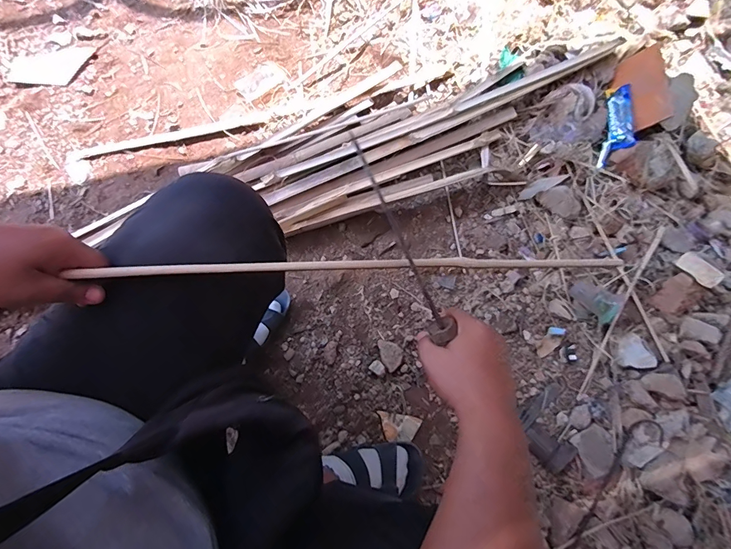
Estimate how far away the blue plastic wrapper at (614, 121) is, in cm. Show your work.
Edge pixels: (617, 89), (604, 167)
True span ≈ 17.7 cm
Span in the image = √((617 − 604)² + (167 − 89)²) = 79 px
Focal length ≈ 390 px
Depth = focal length × true span ÷ span in the image = 390 × 17.7 ÷ 79 = 87.4 cm
